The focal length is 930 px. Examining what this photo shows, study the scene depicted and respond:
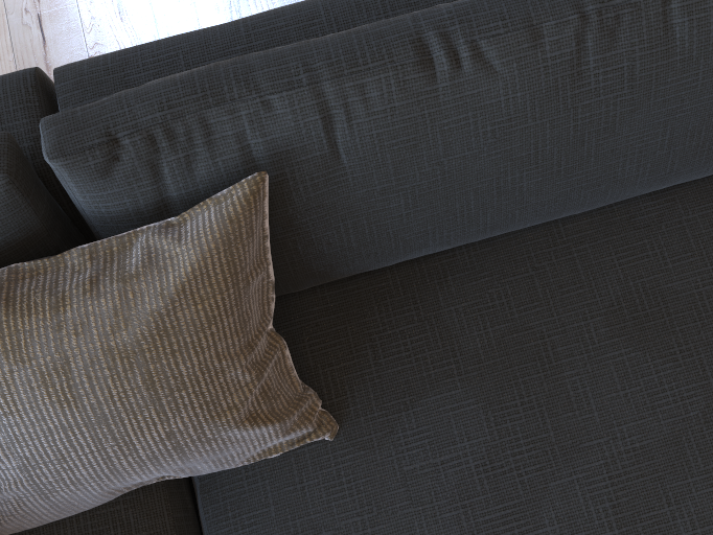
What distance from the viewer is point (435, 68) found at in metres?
1.02

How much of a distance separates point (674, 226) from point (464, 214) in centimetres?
31

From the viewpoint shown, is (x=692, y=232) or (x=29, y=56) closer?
(x=692, y=232)

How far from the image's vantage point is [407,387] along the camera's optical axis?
1215mm

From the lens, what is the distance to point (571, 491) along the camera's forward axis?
115 cm

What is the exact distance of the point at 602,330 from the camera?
1213 mm

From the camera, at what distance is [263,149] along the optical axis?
1035mm

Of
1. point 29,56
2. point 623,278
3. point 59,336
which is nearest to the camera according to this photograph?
point 59,336

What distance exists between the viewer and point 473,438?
118 centimetres

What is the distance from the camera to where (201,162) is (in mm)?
1033

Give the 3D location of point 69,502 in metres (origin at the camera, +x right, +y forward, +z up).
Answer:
(-0.35, 1.13, -0.28)

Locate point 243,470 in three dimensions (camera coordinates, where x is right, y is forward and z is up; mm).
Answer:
(-148, 1215, -265)

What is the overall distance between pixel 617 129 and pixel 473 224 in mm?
214

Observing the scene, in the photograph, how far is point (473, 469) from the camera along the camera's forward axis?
1171 mm

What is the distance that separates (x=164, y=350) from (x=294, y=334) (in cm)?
26

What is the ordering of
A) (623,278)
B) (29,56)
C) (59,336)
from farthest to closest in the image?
(29,56) → (623,278) → (59,336)

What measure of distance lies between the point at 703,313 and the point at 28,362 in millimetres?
834

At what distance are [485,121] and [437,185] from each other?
101mm

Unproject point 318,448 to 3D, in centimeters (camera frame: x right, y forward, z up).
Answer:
(-5, 120, -24)

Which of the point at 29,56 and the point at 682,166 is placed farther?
the point at 29,56

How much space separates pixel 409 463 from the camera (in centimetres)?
118

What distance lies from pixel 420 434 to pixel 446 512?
104 millimetres

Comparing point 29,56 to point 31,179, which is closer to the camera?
point 31,179
